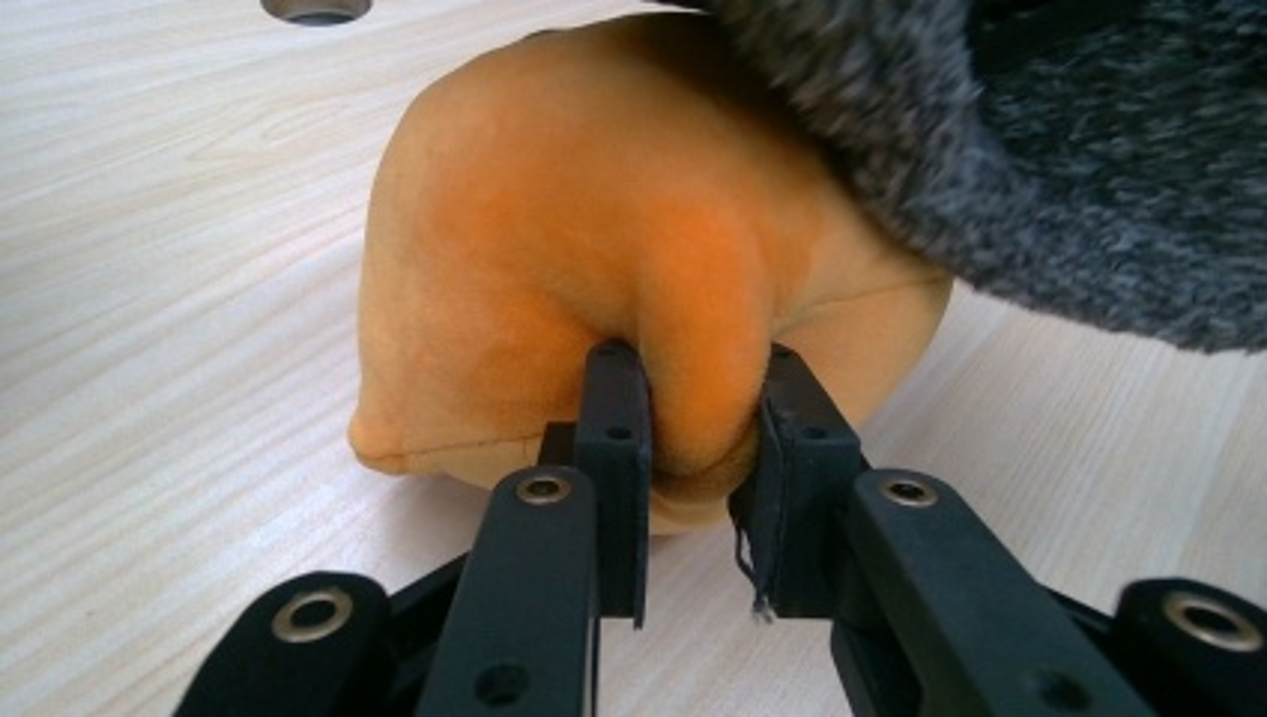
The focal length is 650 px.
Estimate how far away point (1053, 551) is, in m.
0.189
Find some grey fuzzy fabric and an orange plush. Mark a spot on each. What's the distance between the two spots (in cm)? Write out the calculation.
Grey fuzzy fabric: at (1068, 171), depth ≈ 10.0 cm
Orange plush: at (608, 201), depth ≈ 8.8 cm
Gap in the image plane ≈ 7.1 cm
Depth gap = 10.0 - 8.8 = 1.2 cm
Straight-line distance = √(gap in the image plane² + depth gap²) = √(7.1² + 1.2²) = 7.2 cm
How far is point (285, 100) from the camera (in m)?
0.261
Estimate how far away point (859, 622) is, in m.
0.073
